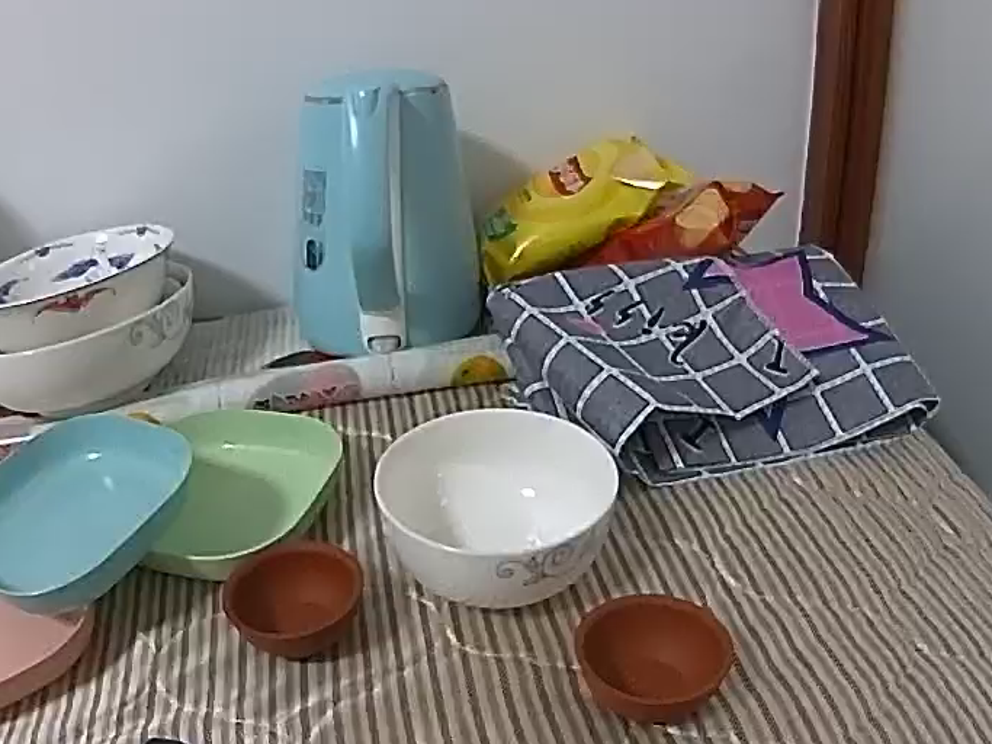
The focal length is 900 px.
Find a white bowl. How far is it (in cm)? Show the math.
Location: (493, 503)
Edge pixels: (379, 508), (612, 508)
Size in pixels = 612 - 379 = 233 px
True size ≈ 11.7 cm
Depth = focal length × true size / size in pixels = 900 × 11.7 / 233 = 45.2 cm
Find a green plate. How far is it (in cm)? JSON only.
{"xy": [259, 483], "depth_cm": 53.0}
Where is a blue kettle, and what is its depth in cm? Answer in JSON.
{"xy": [388, 260], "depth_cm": 55.6}
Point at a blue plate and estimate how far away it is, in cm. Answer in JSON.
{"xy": [57, 522], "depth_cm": 44.6}
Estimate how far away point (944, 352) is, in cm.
74.2
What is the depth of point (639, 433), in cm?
54.8
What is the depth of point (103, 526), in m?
0.44
